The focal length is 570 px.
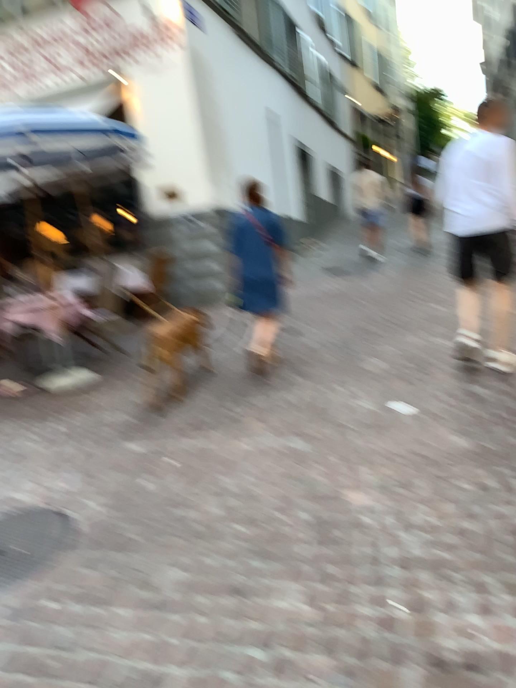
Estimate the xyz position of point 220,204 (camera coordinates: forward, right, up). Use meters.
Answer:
(4.86, -0.31, 1.12)

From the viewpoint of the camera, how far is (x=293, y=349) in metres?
4.63

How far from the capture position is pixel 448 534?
2.28 metres

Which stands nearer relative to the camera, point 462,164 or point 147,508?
point 147,508

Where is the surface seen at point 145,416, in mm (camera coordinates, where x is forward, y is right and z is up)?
(3869, -755, -541)

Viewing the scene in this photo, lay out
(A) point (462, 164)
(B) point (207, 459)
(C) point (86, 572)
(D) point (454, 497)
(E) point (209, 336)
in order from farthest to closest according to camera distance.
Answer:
(E) point (209, 336) > (A) point (462, 164) > (B) point (207, 459) > (D) point (454, 497) > (C) point (86, 572)

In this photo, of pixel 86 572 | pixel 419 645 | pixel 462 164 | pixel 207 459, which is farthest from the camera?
pixel 462 164

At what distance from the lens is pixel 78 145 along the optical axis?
4043mm

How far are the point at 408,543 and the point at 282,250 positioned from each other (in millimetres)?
2951

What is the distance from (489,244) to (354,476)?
208 cm

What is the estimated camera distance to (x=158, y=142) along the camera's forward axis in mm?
4430

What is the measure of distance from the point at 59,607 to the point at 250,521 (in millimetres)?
842

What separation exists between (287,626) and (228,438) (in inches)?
64.4

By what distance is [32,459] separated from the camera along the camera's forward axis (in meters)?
3.34

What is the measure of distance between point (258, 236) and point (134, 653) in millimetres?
3290

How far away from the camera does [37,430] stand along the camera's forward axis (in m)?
3.76

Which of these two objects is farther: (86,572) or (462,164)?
(462,164)

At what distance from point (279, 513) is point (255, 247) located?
2.46 metres

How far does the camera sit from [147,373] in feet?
13.5

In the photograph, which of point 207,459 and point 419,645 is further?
point 207,459

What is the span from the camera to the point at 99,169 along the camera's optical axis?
423 centimetres

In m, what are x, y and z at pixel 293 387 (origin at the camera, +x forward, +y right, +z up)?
(4.07, 0.26, -0.36)

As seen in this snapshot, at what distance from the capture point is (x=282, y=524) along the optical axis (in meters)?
2.49
